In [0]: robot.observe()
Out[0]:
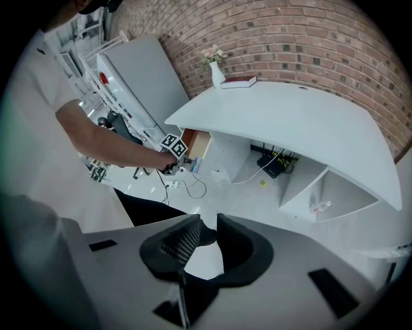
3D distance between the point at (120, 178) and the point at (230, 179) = 2891 mm
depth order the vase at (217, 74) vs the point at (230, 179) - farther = the point at (230, 179)
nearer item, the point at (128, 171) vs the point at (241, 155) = the point at (241, 155)
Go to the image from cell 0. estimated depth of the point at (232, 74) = 637 mm
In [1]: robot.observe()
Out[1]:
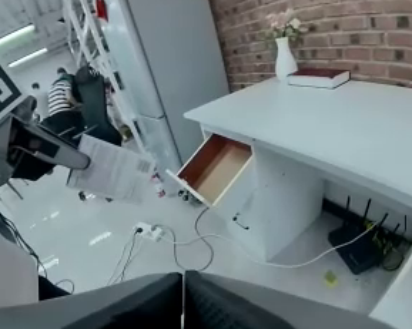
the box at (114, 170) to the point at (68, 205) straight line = 2274 mm
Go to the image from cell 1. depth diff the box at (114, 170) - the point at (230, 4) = -840 mm
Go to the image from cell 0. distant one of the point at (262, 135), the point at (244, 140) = the point at (244, 140)
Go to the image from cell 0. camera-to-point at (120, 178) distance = 2170 mm
